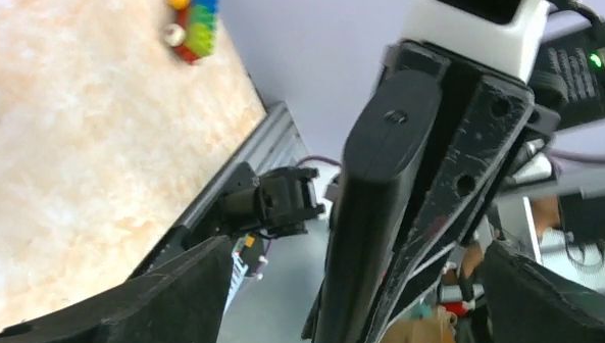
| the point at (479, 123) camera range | 16.6 centimetres |
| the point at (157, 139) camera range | 56.8 centimetres |
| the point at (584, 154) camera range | 75.9 centimetres |
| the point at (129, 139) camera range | 52.9 centimetres |
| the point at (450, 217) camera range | 16.6 centimetres |
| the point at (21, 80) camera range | 43.3 centimetres |
